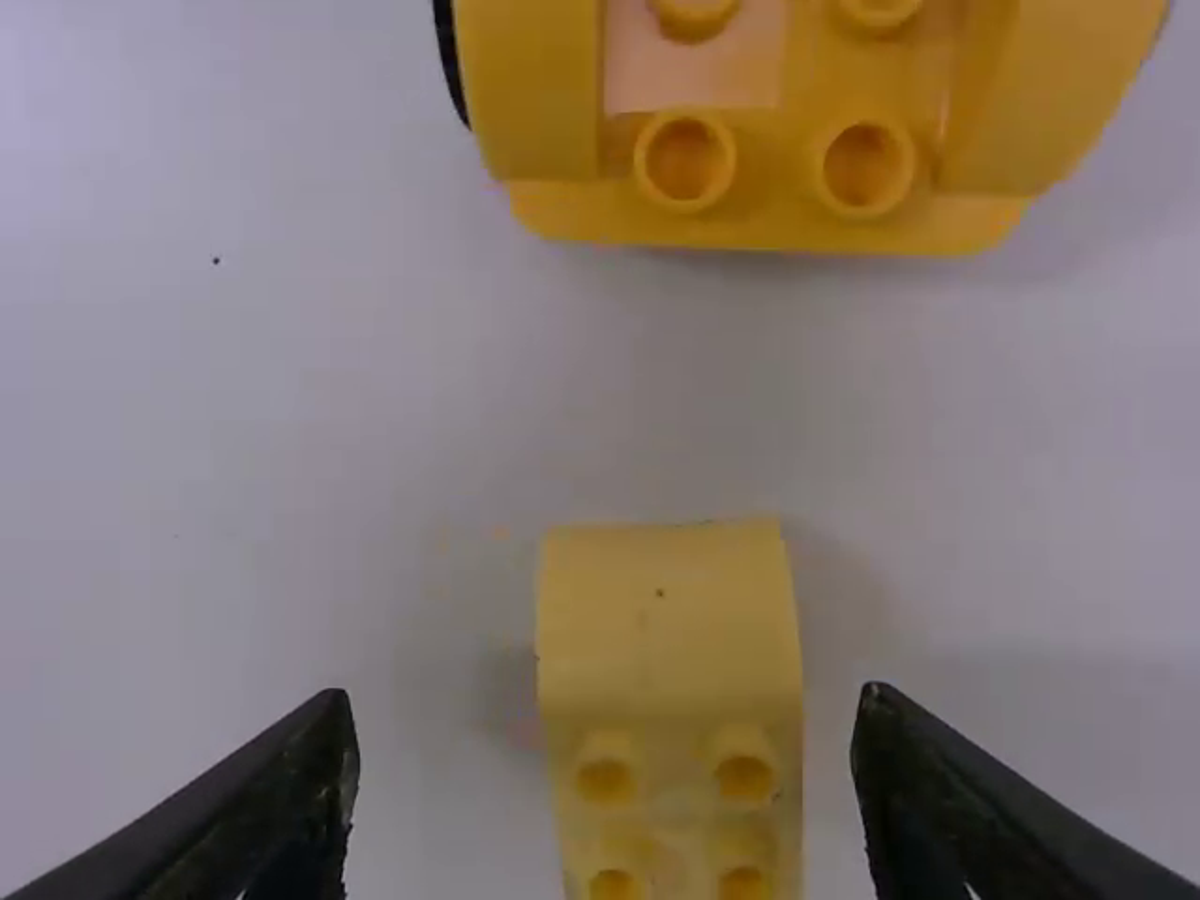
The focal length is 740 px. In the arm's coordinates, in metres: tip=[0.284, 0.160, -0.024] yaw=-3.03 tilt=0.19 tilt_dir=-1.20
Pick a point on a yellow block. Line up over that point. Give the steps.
Yellow block: pixel (668, 638)
Going straight down, the gripper lands at: (607, 728)
Offset right in the image ≈ 0.007 m
Offset up in the image ≈ 0.016 m
Image right, in the arm's axes = (cos(yaw), sin(yaw)) = (cos(-3.03), sin(-3.03)) = (-0.994, -0.111)
Image up, in the arm's axes = (-sin(yaw), cos(yaw)) = (0.111, -0.994)
Move = offset right · image right + offset up · image up = 0.007 · (-0.994, -0.111) + 0.016 · (0.111, -0.994) = (-0.005, -0.017) m
New position = tip + move = (0.284, 0.160) + (-0.005, -0.017) = (0.279, 0.143) m
Length of the move = √((-0.005)² + (-0.017)²) = 0.018 m
Already lined up (within 0.02 m)? 0.018 < 0.02, so yes
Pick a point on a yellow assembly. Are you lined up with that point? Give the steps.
Yellow assembly: pixel (827, 126)
Going straight down, the gripper lands at: (607, 728)
Offset right in the image ≈ 0.021 m
Offset up in the image ≈ 0.069 m
Image right, in the arm's axes = (cos(yaw), sin(yaw)) = (cos(-3.03), sin(-3.03)) = (-0.994, -0.111)
Image up, in the arm's axes = (-sin(yaw), cos(yaw)) = (0.111, -0.994)
Move = offset right · image right + offset up · image up = 0.021 · (-0.994, -0.111) + 0.069 · (0.111, -0.994) = (-0.013, -0.071) m
New position = tip + move = (0.284, 0.160) + (-0.013, -0.071) = (0.271, 0.089) m
Length of the move = √((-0.013)² + (-0.071)²) = 0.072 m
Lined up (within 0.02 m)? 0.072 ≥ 0.02, so no
